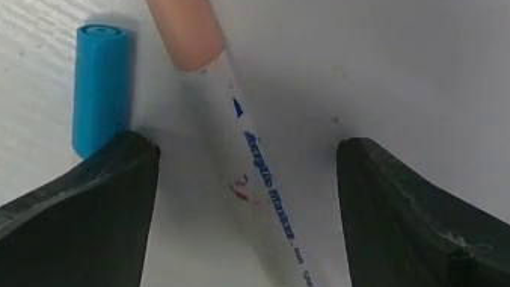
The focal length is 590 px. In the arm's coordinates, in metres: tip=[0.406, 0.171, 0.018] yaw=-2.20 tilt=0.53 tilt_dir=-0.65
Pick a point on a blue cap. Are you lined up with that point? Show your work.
Blue cap: at (104, 47)
Where the gripper would land: (244, 146)
Gap right in the picture ≈ -0.032 m
Gap up in the picture ≈ 0.026 m
Picture right, in the arm's axes = (cos(yaw), sin(yaw)) = (cos(-2.20), sin(-2.20)) = (-0.589, -0.808)
Picture up, in the arm's axes = (-sin(yaw), cos(yaw)) = (0.808, -0.589)
Move = gap right × picture right + gap up × picture up = -0.032 × (-0.589, -0.808) + 0.026 × (0.808, -0.589) = (0.040, 0.011) m
New position = tip + move = (0.406, 0.171) + (0.040, 0.011) = (0.446, 0.182) m
Distance to move = √(0.040² + 0.011²) = 0.041 m
Lined up (within 0.02 m)? 0.041 ≥ 0.02, so no
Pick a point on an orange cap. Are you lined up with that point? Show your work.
Orange cap: at (183, 12)
Where the gripper would land: (244, 146)
Gap right in the picture ≈ -0.013 m
Gap up in the picture ≈ 0.035 m
Picture right, in the arm's axes = (cos(yaw), sin(yaw)) = (cos(-2.20), sin(-2.20)) = (-0.589, -0.808)
Picture up, in the arm's axes = (-sin(yaw), cos(yaw)) = (0.808, -0.589)
Move = gap right × picture right + gap up × picture up = -0.013 × (-0.589, -0.808) + 0.035 × (0.808, -0.589) = (0.036, -0.010) m
New position = tip + move = (0.406, 0.171) + (0.036, -0.010) = (0.442, 0.161) m
Distance to move = √(0.036² + (-0.010)²) = 0.037 m
Lined up (within 0.02 m)? 0.037 ≥ 0.02, so no
